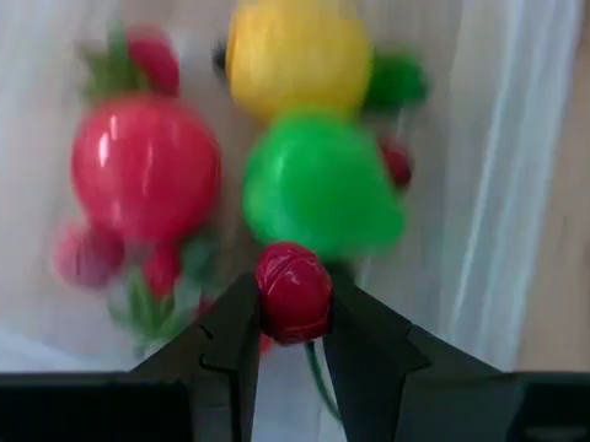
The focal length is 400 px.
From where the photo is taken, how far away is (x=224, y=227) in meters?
0.174

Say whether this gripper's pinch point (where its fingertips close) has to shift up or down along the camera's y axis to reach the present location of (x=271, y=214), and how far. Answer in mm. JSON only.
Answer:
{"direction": "up", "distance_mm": 22}

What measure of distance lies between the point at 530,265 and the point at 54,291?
0.674ft

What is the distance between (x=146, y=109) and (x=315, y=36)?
0.201 ft

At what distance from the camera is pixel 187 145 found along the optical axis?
0.441 ft

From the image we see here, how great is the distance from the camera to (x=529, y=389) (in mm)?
37

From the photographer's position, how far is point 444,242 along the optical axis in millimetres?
174

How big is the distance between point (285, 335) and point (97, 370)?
114 millimetres

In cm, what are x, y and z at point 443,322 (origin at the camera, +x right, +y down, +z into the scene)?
(6.0, 4.2, 16.7)

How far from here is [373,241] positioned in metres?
0.134

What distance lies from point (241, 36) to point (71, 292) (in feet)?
0.425

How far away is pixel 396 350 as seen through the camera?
66mm

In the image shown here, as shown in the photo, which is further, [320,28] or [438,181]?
[438,181]

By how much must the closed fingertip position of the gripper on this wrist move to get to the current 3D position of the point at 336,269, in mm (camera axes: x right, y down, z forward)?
(15, -2, 44)

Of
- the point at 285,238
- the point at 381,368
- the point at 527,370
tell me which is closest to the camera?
the point at 381,368

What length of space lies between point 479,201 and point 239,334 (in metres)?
0.143

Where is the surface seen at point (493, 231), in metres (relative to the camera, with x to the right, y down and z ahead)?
(0.083, 0.005, 0.175)

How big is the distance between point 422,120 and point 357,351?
0.137m

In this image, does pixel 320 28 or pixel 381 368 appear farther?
pixel 320 28

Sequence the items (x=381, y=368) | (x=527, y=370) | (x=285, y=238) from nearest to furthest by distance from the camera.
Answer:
(x=381, y=368), (x=285, y=238), (x=527, y=370)

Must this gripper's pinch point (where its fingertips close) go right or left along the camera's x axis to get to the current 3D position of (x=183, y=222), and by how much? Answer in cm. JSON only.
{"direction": "left", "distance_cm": 4.0}

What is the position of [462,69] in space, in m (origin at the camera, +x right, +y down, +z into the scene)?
(0.076, -0.069, 0.189)

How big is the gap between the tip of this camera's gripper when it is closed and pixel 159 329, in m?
0.056

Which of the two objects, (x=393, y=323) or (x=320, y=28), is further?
(x=320, y=28)

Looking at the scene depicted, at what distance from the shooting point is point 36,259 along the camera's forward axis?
17.1 centimetres

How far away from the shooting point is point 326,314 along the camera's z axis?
0.301 ft

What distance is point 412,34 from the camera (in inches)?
7.54
